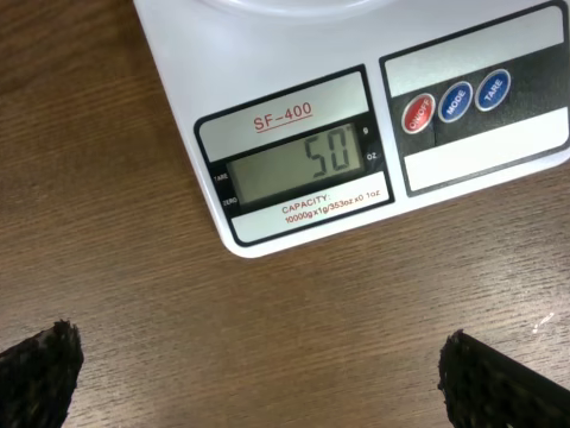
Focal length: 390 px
In the end effector's frame, the display's up/down displacement from the approach line is 2.4 centimetres up.
Ignoring sideways offset, the scale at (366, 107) is ahead of the fingertips along the approach axis by 8.0 centimetres.
Relative to the gripper, the display is on the right.
